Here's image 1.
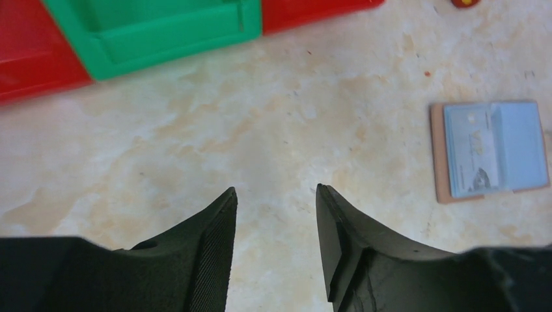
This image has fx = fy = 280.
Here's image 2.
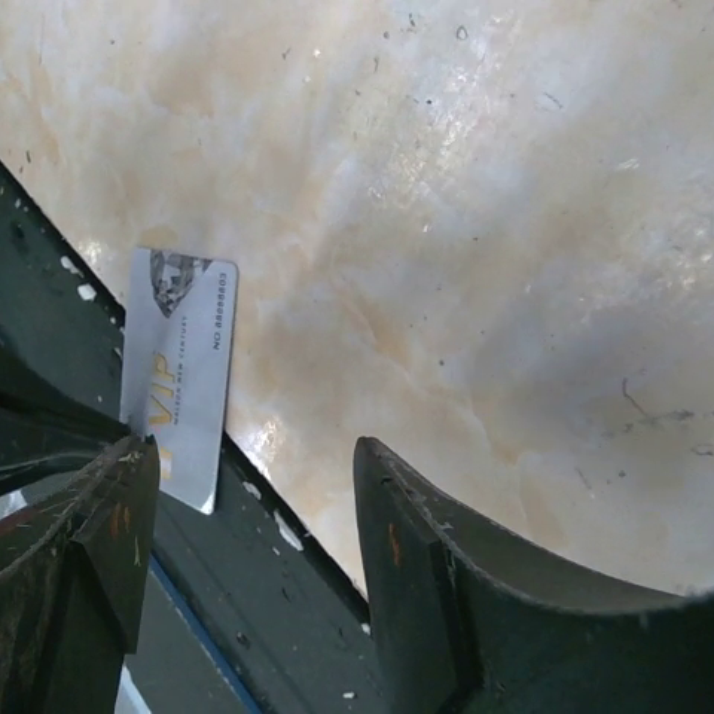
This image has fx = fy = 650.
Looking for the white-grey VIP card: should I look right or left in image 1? right
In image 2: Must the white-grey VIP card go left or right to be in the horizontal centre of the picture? right
